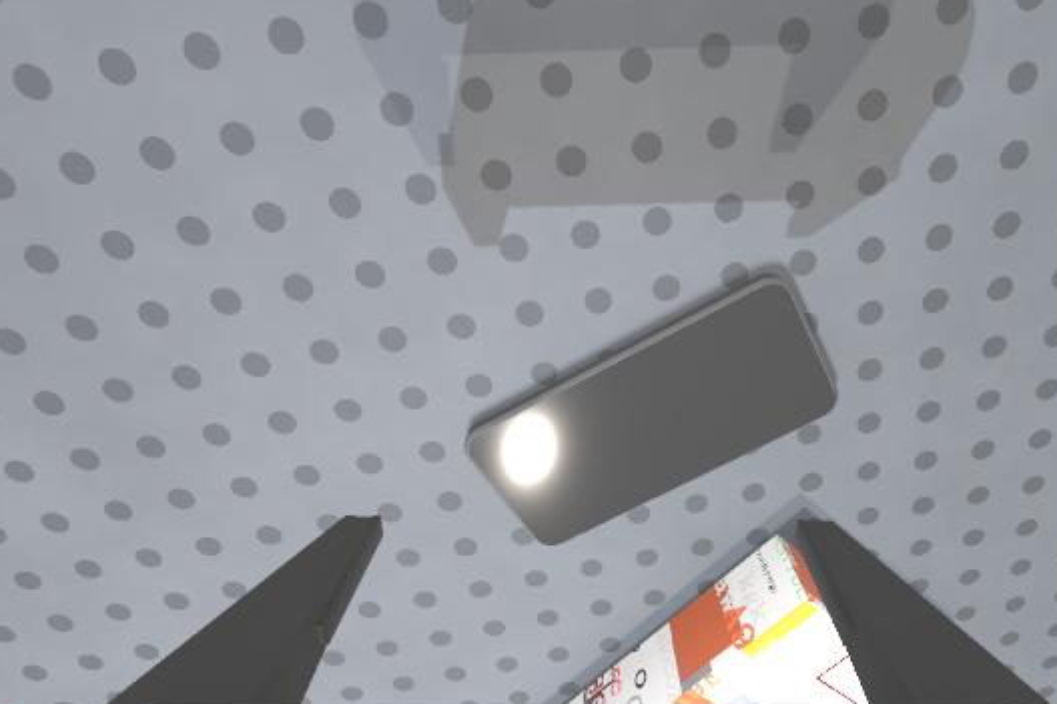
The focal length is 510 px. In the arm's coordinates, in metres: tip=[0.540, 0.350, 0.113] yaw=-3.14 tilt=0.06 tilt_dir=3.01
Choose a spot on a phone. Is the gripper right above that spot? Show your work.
Phone: pixel (656, 412)
Where the gripper would land: (580, 354)
Error right in the picture: about 0.032 m
Error up in the picture: about -0.023 m
Picture right, in the arm's axes = (cos(yaw), sin(yaw)) = (cos(-3.14), sin(-3.14)) = (-1.000, -0.002)
Picture up, in the arm's axes = (-sin(yaw), cos(yaw)) = (0.002, -1.000)
Move = error right * picture right + error up * picture up = 0.032 * (-1.000, -0.002) + (-0.023) * (0.002, -1.000) = (-0.032, 0.023) m
New position = tip + move = (0.540, 0.350) + (-0.032, 0.023) = (0.508, 0.373) m
Length of the move = sqrt((-0.032)^2 + 0.023^2) = 0.039 m
Lined up (within 0.02 m)? 0.039 >= 0.02, so no
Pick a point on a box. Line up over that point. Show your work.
Box: pixel (741, 646)
Where the gripper would land: (580, 354)
Error right in the picture: about 0.072 m
Error up in the picture: about -0.130 m
Picture right, in the arm's axes = (cos(yaw), sin(yaw)) = (cos(-3.14), sin(-3.14)) = (-1.000, -0.002)
Picture up, in the arm's axes = (-sin(yaw), cos(yaw)) = (0.002, -1.000)
Move = error right * picture right + error up * picture up = 0.072 * (-1.000, -0.002) + (-0.130) * (0.002, -1.000) = (-0.072, 0.130) m
New position = tip + move = (0.540, 0.350) + (-0.072, 0.130) = (0.468, 0.480) m
Length of the move = sqrt((-0.072)^2 + 0.130^2) = 0.149 m
Lined up already (within 0.02 m)? 0.149 >= 0.02, so no
